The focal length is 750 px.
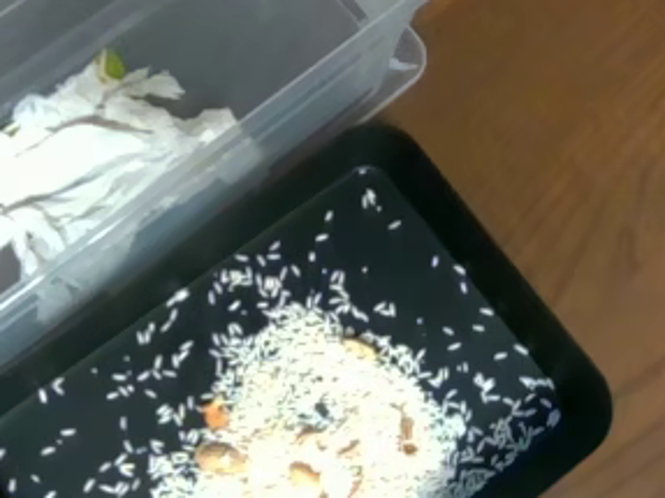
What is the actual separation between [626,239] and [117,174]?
273 millimetres

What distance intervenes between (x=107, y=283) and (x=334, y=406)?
0.424ft

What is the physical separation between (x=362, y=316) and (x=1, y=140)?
20.3 cm

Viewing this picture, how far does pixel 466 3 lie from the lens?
0.438m

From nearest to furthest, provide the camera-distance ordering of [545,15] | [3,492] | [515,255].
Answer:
[3,492], [515,255], [545,15]

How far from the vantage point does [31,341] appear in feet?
1.194

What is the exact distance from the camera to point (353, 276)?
15.62 inches

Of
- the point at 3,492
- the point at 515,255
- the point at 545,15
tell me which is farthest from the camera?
the point at 545,15

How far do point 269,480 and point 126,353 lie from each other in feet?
0.315

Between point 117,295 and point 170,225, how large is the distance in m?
0.044

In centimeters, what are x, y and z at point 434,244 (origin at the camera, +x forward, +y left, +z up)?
(40.3, -5.4, 0.3)

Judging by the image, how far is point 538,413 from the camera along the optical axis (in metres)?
0.390

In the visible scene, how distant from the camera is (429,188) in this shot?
39.9 centimetres

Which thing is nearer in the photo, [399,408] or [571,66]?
[399,408]

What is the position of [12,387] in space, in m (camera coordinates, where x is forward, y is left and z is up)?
(0.367, 0.158, -0.068)

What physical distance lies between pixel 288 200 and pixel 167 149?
2.68 inches

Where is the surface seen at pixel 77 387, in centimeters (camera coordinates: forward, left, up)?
(37.7, 12.9, -7.0)

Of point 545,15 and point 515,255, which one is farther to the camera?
point 545,15

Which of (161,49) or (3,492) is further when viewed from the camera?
(161,49)

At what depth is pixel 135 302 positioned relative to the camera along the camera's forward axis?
1.249ft

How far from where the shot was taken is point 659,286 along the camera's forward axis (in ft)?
1.343

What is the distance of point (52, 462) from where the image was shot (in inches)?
14.55

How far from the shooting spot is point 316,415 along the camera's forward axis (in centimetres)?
38.0
